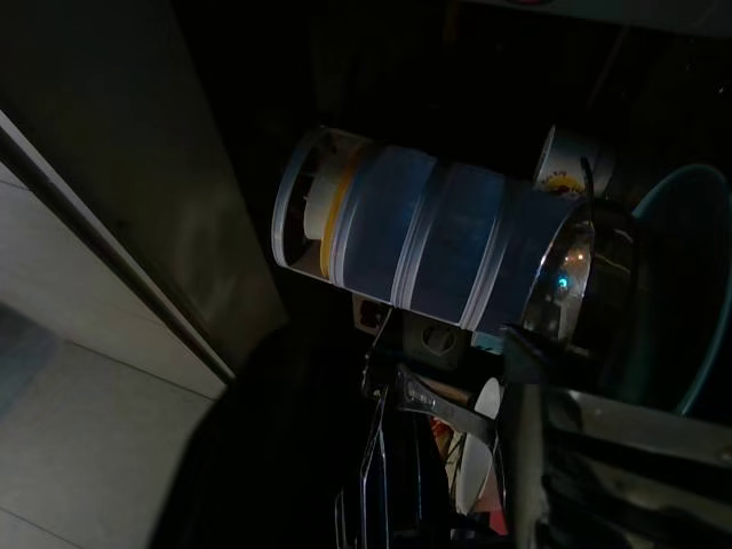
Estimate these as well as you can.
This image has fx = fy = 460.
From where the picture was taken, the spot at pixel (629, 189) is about 49 cm away.
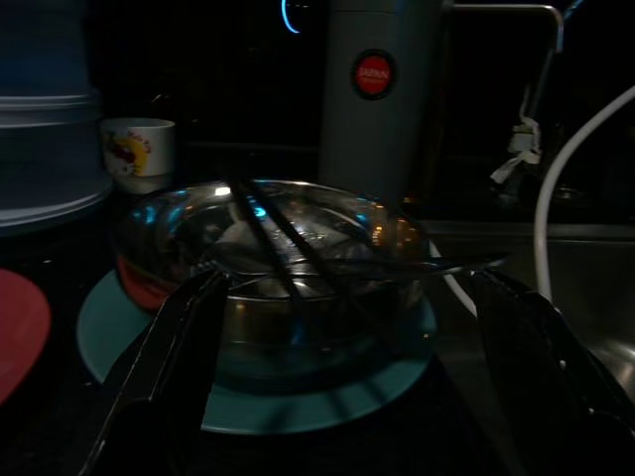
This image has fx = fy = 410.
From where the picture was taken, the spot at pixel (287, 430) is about 17 cm away.
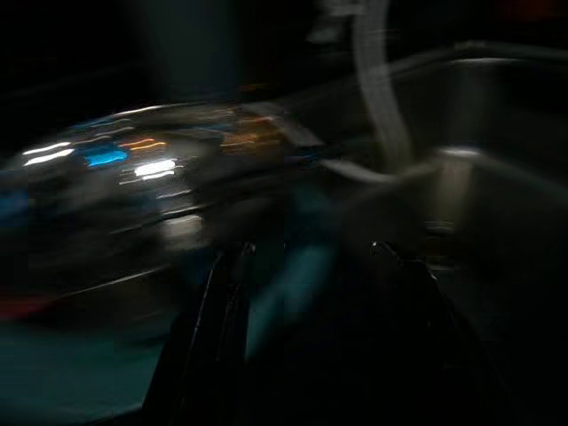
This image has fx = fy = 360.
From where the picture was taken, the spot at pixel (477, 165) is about 67 cm away.
